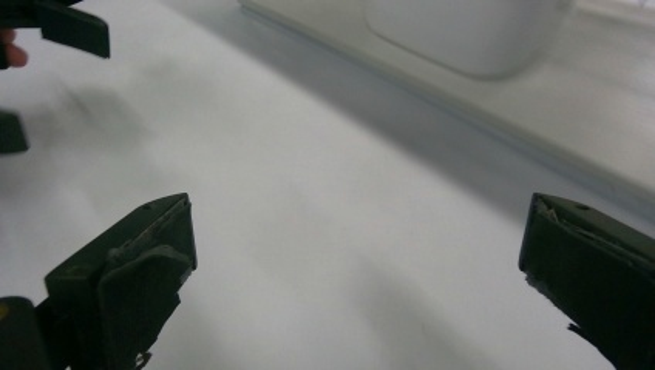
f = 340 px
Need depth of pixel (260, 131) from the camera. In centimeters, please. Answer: 22.6 cm.
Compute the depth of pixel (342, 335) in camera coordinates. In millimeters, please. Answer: 148 mm.
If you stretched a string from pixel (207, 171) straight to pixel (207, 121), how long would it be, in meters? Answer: 0.047 m.
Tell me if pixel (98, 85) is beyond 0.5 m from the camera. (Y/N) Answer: N.
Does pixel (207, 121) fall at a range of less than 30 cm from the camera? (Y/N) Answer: Y.
